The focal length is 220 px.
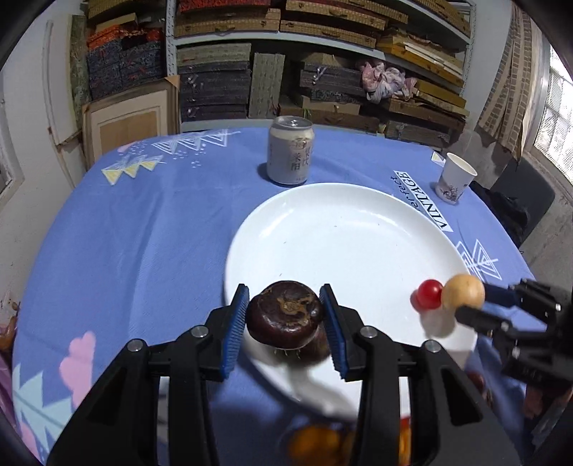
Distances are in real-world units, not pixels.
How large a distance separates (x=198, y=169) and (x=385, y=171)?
0.342 m

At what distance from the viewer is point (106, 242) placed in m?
0.212

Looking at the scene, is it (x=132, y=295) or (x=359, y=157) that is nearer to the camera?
(x=132, y=295)

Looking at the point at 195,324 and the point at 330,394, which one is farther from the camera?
the point at 195,324

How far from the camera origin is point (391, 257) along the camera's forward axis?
0.230 m

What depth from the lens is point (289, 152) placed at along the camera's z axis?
0.920ft

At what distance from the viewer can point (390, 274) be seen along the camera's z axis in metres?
0.214

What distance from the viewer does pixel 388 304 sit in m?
0.189

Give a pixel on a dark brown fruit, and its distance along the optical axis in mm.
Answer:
(285, 314), 104 mm

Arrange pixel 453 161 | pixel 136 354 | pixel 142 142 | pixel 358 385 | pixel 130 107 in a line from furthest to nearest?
pixel 130 107
pixel 142 142
pixel 453 161
pixel 358 385
pixel 136 354

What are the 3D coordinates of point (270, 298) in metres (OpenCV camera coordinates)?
(-0.006, 0.031, 0.109)

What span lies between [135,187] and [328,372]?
0.356m

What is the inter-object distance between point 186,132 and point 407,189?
121.4cm

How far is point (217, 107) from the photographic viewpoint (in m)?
1.047

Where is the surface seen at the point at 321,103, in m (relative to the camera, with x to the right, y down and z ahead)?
(0.215, -0.752, 1.078)

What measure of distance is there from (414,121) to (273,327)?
1.536 metres

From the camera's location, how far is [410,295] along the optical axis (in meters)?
0.196

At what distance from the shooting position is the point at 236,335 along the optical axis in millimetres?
87
